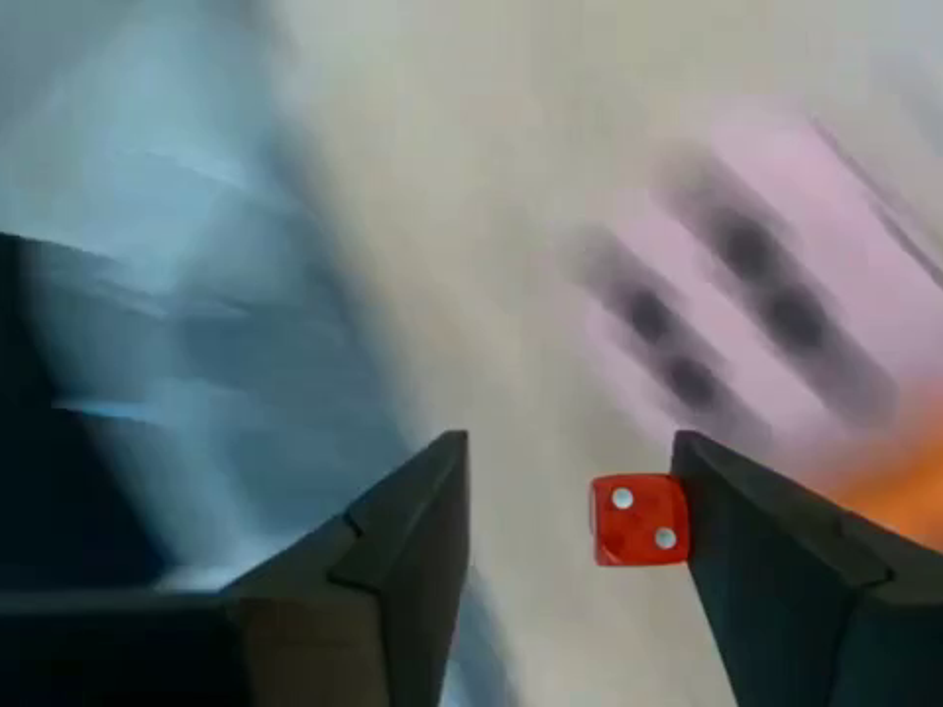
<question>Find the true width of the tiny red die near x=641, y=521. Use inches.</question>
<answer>0.6</answer>
